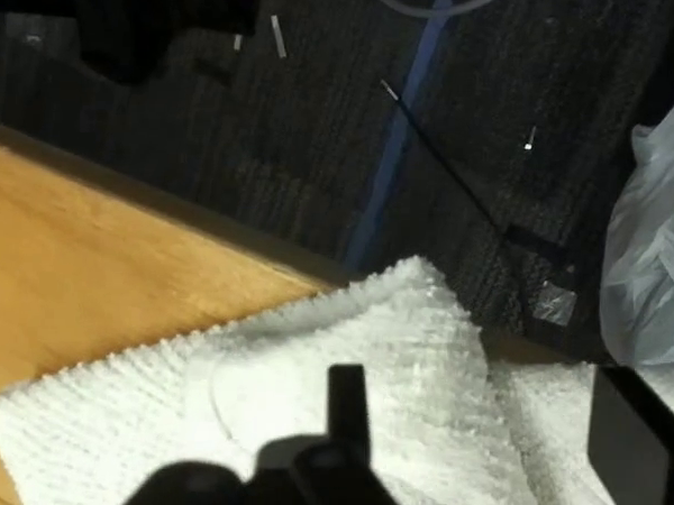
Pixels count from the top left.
The distance from the camera to the spot at pixel column 62, row 449 comes out to 300 millimetres.
Of the spot at pixel column 217, row 404 and the spot at pixel column 393, row 161, the one farther from the camera is the spot at pixel column 393, row 161.
Of the spot at pixel column 564, row 17 and the spot at pixel column 622, row 314, the camera is closer to the spot at pixel column 622, row 314.
Looking at the spot at pixel column 546, row 473 and the spot at pixel column 668, row 422, the camera sits closer to the spot at pixel column 668, row 422.
